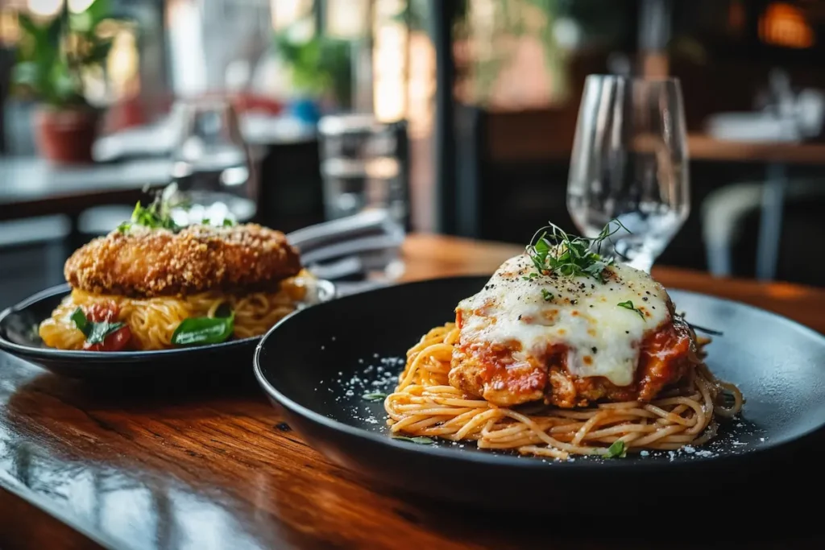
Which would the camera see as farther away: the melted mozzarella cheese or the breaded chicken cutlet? breaded chicken cutlet
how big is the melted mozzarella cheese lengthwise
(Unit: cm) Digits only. 10.2
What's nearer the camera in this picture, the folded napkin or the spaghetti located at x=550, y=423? spaghetti
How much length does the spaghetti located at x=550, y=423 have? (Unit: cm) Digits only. 16.8
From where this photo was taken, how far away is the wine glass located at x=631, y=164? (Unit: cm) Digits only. 84.1
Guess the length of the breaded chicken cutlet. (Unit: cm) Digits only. 13.5
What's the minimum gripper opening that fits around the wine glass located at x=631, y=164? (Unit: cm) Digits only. 7.6
